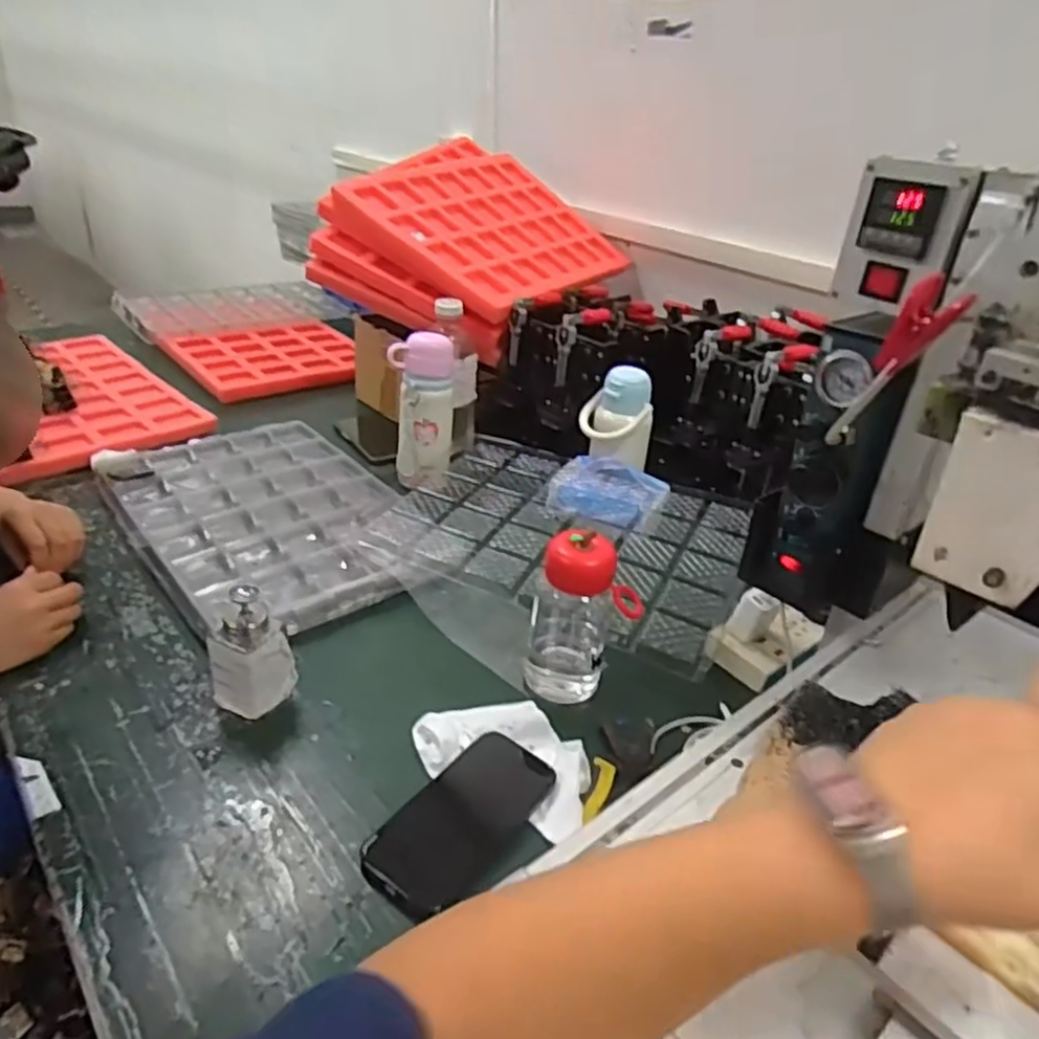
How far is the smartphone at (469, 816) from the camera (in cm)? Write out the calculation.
Edges: (388, 900), (540, 760)
Physical span across the view: about 16.6 cm
Span in pixels = sqrt((540 - 388)^2 + (900 - 760)^2) = 207 px
Focal length: about 740 px
Distance from the camera = focal length * physical span / span in pixels = 740 * 16.6 / 207 = 59.3 cm
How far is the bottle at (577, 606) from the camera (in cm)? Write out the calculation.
Edges: (604, 534), (563, 705)
Physical span across the view: about 17.0 cm
Span in pixels = sqrt((604 - 563)^2 + (705 - 534)^2) = 176 px
Distance from the camera = focal length * physical span / span in pixels = 740 * 17.0 / 176 = 71.5 cm
